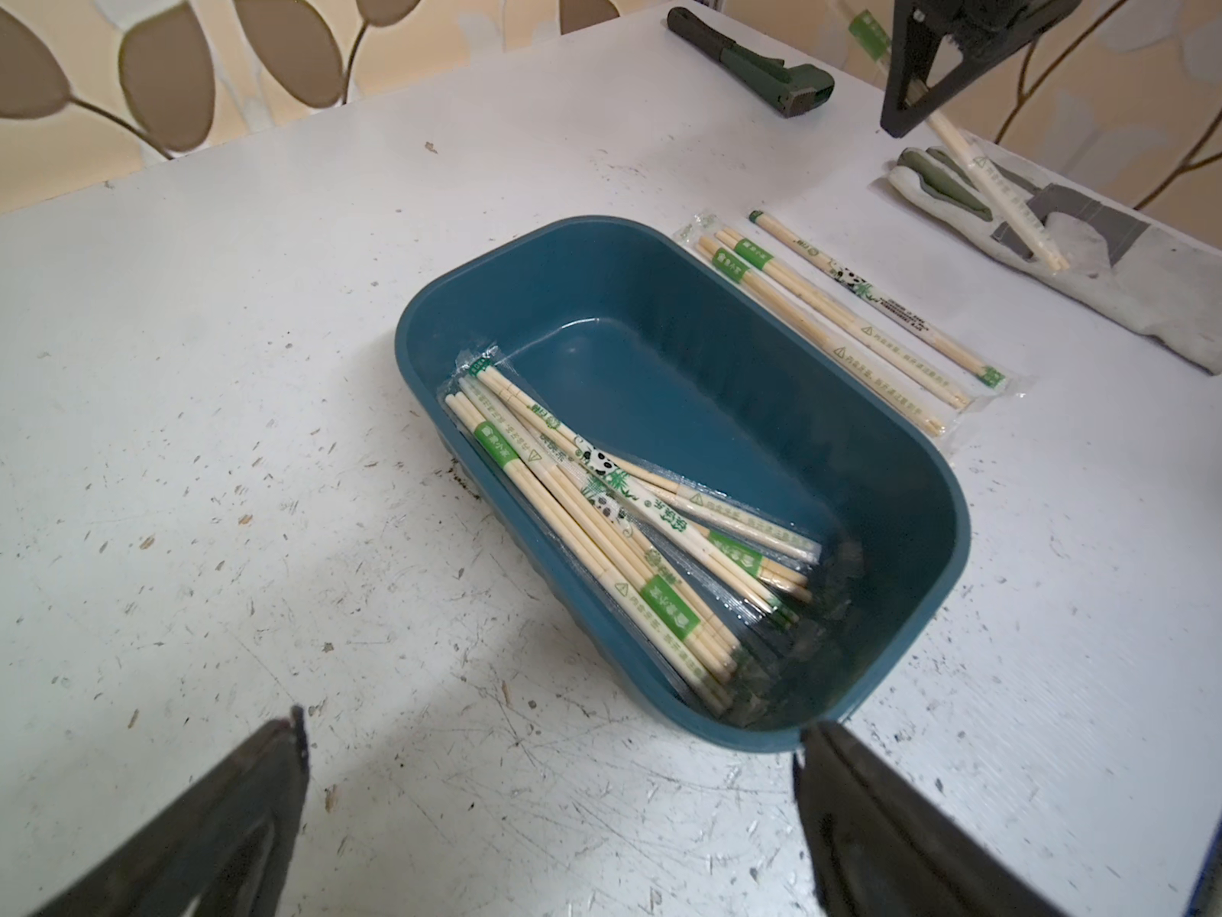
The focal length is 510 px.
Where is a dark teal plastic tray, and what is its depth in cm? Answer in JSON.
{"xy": [629, 335], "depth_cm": 33.0}
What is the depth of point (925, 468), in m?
0.214
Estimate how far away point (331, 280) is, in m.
0.352
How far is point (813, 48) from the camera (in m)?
0.618
